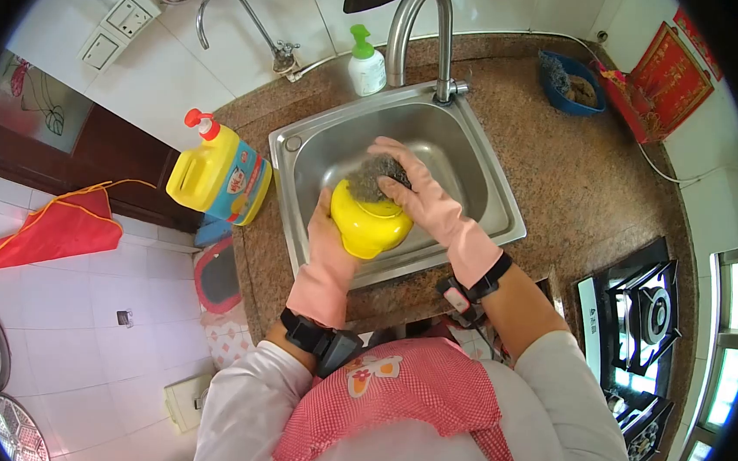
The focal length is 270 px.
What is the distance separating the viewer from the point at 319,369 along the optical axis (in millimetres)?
299

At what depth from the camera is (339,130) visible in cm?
59.8

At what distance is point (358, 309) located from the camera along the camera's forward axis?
1.498 ft

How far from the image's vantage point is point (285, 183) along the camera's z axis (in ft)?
1.750

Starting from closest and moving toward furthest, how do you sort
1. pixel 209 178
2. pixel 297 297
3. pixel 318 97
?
pixel 297 297, pixel 209 178, pixel 318 97

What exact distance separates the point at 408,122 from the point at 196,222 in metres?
1.302

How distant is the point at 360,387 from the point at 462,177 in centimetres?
54.8

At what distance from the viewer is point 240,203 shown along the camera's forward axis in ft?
1.481

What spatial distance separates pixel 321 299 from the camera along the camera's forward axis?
0.303 meters

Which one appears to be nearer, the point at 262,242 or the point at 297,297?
the point at 297,297

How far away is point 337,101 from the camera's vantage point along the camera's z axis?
0.553 meters

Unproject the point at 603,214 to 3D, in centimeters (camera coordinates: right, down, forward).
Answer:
(53.2, -5.0, 42.2)

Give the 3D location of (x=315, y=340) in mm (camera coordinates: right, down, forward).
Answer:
(-66, 135, 301)

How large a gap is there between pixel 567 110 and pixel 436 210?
0.526 m

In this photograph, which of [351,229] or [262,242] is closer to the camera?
[351,229]

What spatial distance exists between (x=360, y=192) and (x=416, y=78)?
15.62 inches

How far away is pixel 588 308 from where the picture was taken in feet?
1.247

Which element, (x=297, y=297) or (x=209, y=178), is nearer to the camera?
(x=297, y=297)

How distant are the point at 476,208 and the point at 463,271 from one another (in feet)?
1.145

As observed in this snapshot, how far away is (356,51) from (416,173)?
30.3cm

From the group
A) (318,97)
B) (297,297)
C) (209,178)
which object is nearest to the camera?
(297,297)

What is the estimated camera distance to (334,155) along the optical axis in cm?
61.8

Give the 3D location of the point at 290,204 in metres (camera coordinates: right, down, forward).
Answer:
(-0.157, -0.054, 0.521)
